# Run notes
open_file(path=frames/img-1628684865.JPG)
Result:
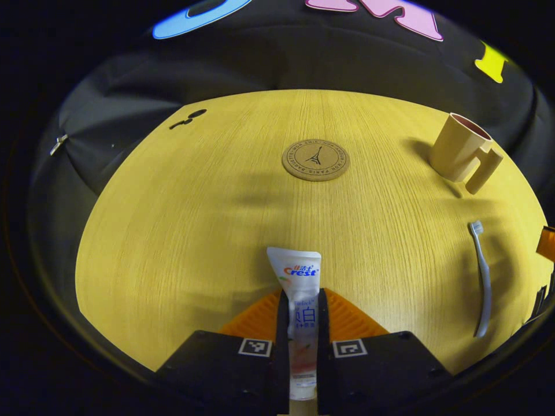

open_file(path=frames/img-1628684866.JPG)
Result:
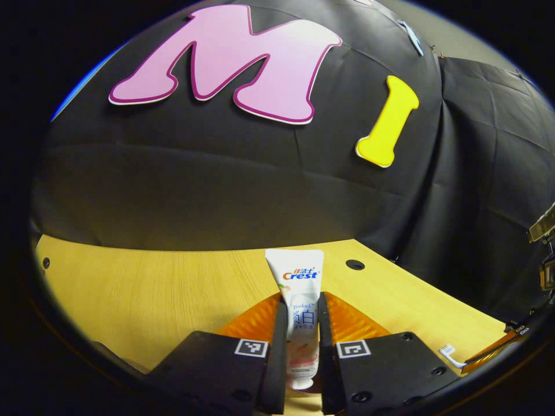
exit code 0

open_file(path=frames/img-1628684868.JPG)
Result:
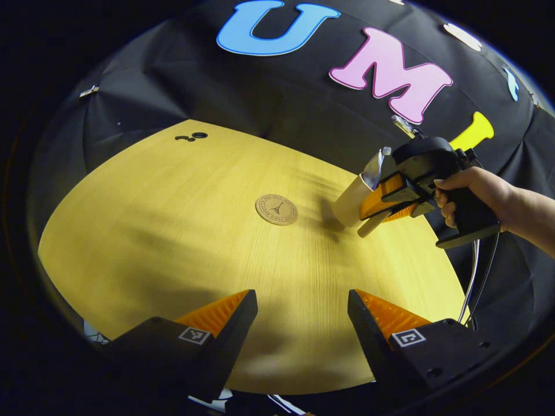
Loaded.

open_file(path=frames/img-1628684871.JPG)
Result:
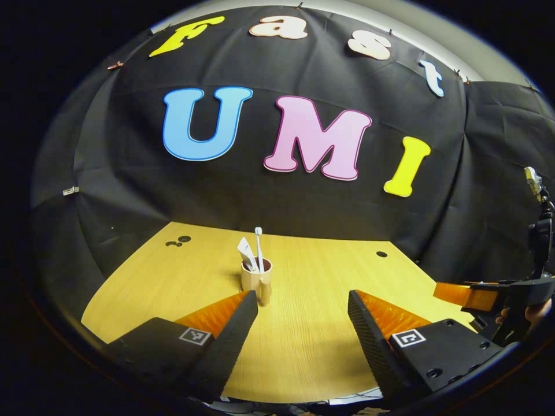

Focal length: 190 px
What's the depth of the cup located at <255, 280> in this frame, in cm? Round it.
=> 40 cm
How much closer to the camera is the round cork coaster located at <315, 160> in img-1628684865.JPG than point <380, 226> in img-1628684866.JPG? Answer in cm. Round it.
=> 30 cm
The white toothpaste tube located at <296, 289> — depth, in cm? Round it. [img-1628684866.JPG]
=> 12 cm
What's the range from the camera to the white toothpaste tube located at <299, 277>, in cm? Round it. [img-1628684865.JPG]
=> 12 cm
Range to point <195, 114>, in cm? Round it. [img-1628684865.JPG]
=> 41 cm
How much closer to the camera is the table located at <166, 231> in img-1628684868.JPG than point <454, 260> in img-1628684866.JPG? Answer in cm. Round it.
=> 20 cm
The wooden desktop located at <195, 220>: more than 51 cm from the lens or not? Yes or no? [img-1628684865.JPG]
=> No
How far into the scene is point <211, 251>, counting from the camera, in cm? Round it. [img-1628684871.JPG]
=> 61 cm
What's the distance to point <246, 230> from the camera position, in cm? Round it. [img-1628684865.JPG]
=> 19 cm
